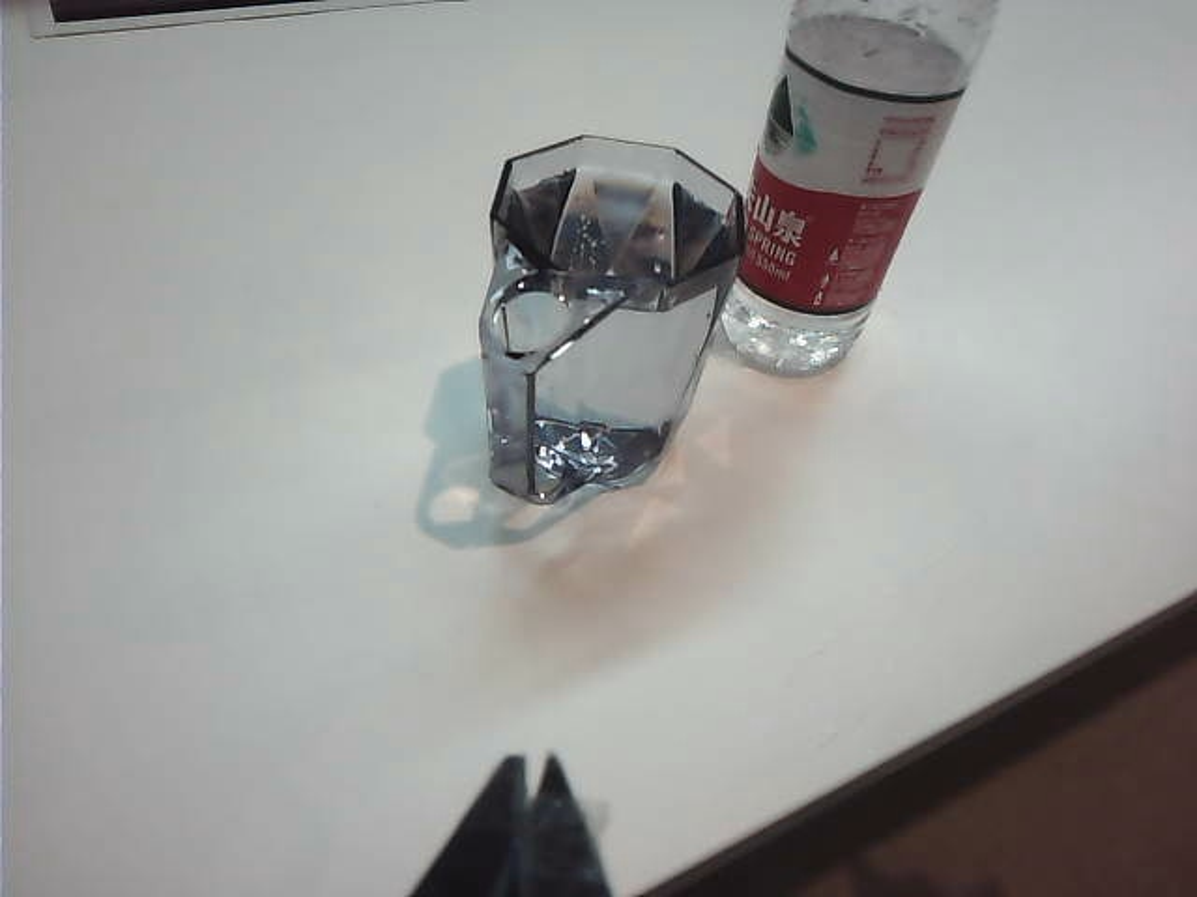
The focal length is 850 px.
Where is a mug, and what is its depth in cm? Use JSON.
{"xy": [603, 318], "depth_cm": 24.8}
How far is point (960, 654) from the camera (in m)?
0.292
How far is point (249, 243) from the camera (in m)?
0.392
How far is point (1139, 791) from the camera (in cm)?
27.2
